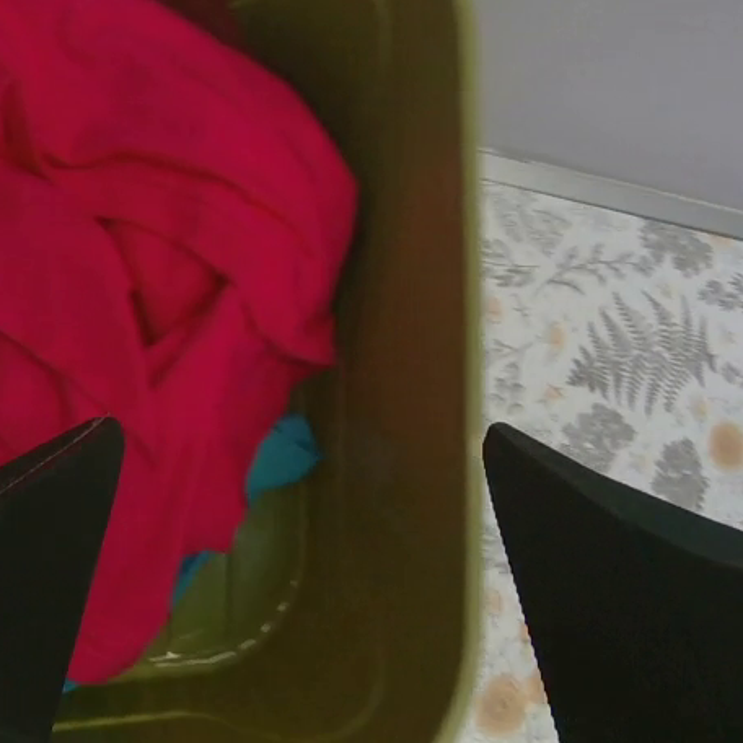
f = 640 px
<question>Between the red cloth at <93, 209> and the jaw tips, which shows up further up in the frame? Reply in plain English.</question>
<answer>The red cloth at <93, 209> is further up in the frame.</answer>
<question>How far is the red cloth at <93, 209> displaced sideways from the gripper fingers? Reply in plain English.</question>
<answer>89 mm to the left, approximately.</answer>
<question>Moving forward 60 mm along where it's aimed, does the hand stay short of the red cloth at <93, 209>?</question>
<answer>Yes</answer>
